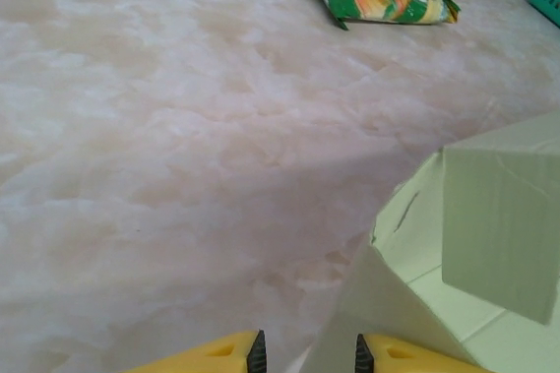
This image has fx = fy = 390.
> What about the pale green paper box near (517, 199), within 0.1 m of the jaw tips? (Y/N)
Y.
